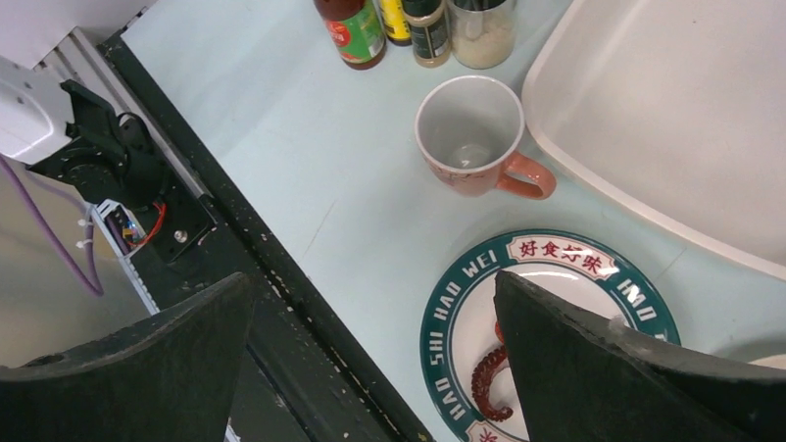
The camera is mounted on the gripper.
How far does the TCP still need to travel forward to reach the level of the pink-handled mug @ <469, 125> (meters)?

~0.232 m

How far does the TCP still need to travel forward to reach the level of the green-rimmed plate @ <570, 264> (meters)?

~0.125 m

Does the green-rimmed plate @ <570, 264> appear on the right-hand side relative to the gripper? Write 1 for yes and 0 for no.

1

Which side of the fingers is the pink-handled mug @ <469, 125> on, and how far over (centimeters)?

8.7 cm right

